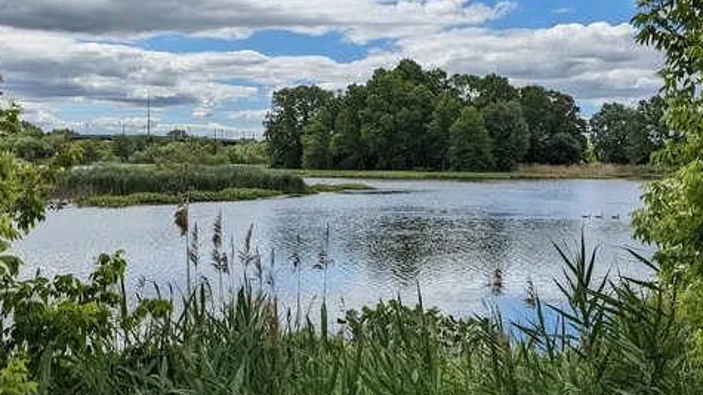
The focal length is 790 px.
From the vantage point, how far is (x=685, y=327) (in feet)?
14.2

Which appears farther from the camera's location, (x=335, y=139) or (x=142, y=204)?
(x=335, y=139)

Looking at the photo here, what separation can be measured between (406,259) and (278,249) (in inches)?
79.5

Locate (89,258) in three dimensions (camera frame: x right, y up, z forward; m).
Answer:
(-3.86, -0.89, 11.90)

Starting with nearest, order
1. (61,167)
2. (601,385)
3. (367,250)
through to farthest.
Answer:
(601,385) < (61,167) < (367,250)

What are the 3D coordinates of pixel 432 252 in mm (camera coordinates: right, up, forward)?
(1312, -871, 12579)

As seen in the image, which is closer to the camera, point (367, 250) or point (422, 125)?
point (367, 250)

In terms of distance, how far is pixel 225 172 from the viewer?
2915 centimetres

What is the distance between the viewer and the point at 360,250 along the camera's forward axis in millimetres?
12850

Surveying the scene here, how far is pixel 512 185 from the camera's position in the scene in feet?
120

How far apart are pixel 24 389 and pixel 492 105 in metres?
54.5

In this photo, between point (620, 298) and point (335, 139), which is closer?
point (620, 298)

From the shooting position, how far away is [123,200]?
24496 mm

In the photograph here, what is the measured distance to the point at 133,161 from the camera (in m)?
33.5

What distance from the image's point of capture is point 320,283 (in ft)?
31.9

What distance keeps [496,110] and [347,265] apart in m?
45.1

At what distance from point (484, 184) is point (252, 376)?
3532cm

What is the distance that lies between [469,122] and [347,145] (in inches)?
348

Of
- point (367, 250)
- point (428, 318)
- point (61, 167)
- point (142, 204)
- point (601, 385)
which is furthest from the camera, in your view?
point (142, 204)

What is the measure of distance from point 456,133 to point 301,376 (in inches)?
1897

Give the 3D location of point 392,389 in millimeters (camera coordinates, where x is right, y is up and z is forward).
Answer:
(193, -876, 3628)

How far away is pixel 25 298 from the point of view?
142 inches

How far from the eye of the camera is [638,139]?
1437 inches
